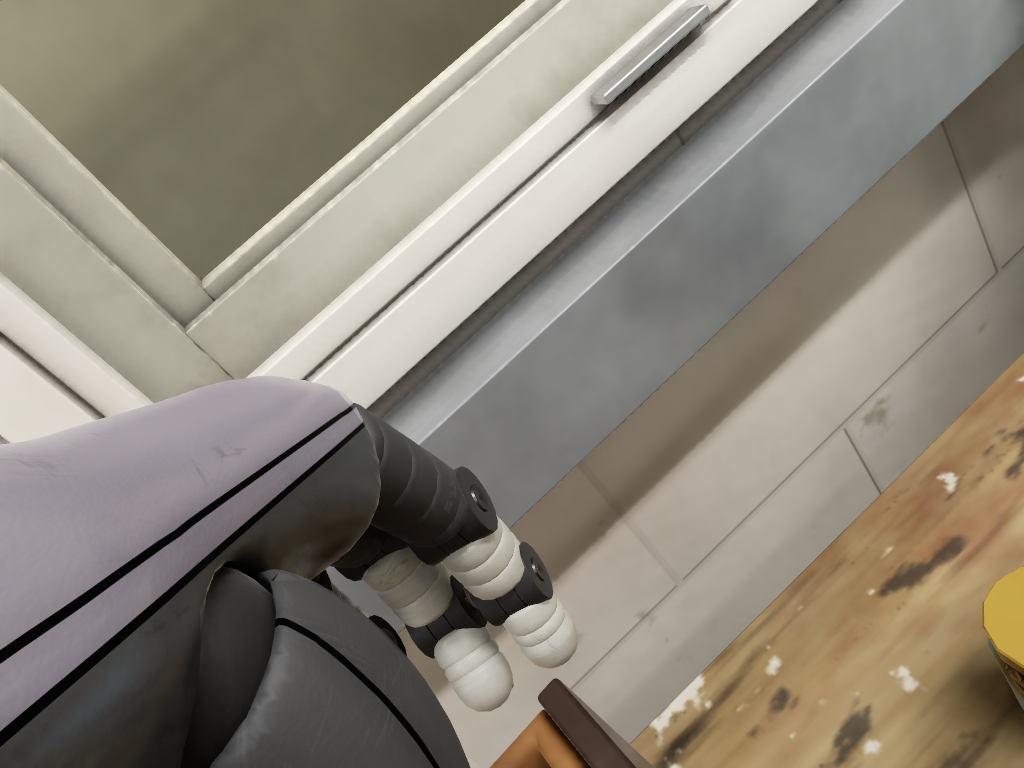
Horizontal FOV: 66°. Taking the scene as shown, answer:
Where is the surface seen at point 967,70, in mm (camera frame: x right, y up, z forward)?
(343, 236, 589)

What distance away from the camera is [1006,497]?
0.594 meters

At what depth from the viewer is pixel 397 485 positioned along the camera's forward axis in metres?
0.139

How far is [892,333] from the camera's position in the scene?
2.425 ft

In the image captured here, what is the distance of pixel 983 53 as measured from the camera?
0.590 m

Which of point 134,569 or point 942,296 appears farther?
point 942,296

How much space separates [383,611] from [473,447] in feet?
0.425

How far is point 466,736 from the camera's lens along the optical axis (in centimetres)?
68.7

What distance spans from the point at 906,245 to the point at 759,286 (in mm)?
231

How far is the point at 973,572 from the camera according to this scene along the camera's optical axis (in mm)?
569

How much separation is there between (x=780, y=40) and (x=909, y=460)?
1.460 ft

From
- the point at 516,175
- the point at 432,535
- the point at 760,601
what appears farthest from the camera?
the point at 760,601

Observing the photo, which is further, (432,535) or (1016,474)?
(1016,474)

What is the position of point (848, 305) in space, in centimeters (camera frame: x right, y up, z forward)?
(30.4, 7.1, 70.8)

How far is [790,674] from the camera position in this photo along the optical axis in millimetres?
596

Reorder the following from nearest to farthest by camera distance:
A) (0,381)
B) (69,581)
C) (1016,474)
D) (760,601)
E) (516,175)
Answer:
1. (69,581)
2. (0,381)
3. (516,175)
4. (1016,474)
5. (760,601)

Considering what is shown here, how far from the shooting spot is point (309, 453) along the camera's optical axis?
0.101 meters

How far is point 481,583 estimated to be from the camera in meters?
0.168

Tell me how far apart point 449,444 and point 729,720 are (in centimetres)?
31.2

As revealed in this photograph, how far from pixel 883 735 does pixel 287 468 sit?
0.562m

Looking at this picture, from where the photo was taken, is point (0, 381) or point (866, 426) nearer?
point (0, 381)

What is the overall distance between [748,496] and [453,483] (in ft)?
2.057

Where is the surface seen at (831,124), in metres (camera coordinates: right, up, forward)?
(0.227, 0.185, 0.557)
